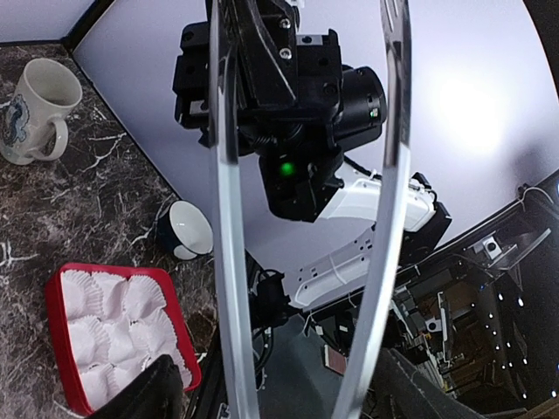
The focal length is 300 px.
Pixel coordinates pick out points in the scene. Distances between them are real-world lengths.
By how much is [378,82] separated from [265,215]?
0.54 meters

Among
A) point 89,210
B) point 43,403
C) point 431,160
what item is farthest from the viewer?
point 431,160

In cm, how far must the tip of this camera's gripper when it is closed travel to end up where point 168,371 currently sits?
3.8

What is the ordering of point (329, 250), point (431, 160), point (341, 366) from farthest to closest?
point (341, 366) → point (329, 250) → point (431, 160)

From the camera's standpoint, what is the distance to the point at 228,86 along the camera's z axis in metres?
0.09

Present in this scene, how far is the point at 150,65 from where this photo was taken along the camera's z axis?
1.967ft

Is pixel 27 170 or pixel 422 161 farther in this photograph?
pixel 422 161

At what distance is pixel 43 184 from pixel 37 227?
0.247 feet

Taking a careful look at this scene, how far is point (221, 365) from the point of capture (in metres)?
0.49

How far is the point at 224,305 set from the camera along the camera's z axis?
0.275 ft

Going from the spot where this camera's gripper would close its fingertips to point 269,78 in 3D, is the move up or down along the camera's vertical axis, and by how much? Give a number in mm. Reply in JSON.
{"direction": "up", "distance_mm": 114}

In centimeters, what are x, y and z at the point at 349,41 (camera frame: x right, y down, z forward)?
(16.1, -34.9, 53.9)

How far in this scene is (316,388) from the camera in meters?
0.70

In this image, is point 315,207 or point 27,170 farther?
point 27,170

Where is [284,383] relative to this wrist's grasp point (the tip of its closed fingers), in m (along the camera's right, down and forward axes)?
(0.025, 0.337, 0.509)

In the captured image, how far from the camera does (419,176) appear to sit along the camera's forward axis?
0.42 meters

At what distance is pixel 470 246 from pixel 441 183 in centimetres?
20.2

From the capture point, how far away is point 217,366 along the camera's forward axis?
48.1 centimetres

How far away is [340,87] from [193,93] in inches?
3.40

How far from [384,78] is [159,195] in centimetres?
53.5

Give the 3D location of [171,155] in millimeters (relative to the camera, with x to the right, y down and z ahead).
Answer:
(-244, -133, 694)

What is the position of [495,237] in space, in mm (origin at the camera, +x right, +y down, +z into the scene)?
(590, 72, 637)

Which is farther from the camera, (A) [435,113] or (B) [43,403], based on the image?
(A) [435,113]

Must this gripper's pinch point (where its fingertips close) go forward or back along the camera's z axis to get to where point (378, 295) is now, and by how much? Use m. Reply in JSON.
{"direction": "back", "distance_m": 0.022}

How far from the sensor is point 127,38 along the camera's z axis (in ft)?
1.88

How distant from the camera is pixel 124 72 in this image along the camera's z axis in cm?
61.1

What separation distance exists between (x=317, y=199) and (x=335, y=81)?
6.26 inches
